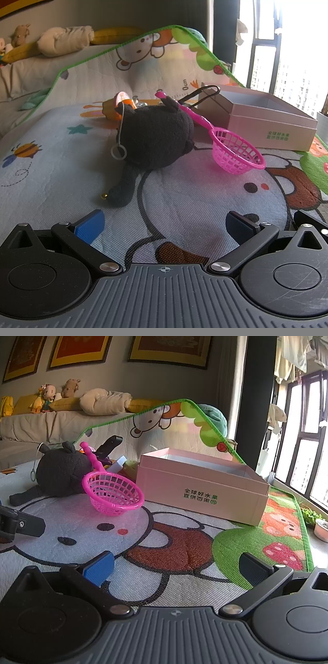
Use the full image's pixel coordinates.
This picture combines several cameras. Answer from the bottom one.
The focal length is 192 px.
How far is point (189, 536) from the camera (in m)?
0.217
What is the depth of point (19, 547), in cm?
13.1
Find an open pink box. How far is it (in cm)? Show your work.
Pixel: (204, 487)
Endpoints: (137, 469), (268, 499)
Span in pixels = √((268 - 137)² + (499 - 469)²) = 134 px
Actual span ≈ 19.4 cm
Distance = focal length × actual span / span in pixels = 192 × 19.4 / 134 = 27.8 cm
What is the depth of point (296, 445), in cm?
278.3
